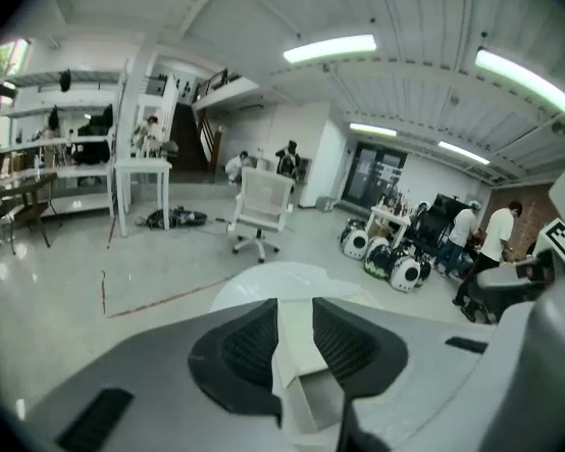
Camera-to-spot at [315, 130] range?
About 341 cm from the camera.
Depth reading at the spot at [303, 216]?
Depth: 343 cm.
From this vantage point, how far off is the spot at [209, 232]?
Maybe 188 cm.
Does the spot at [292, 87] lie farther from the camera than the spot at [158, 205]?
Yep
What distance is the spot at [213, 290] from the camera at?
Around 111 cm.
